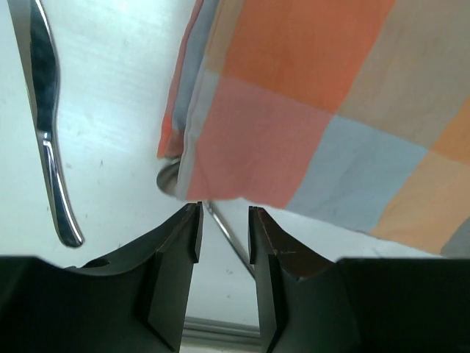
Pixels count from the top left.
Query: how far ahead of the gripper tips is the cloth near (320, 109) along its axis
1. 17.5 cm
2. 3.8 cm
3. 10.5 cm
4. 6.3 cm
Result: 3.
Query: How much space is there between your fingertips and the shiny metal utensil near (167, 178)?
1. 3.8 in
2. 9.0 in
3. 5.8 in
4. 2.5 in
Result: 1.
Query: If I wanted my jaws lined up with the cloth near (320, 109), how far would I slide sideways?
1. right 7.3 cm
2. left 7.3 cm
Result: 1.
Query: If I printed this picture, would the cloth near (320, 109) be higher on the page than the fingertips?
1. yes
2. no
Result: 1.
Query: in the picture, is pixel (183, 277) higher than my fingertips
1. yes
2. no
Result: 2.
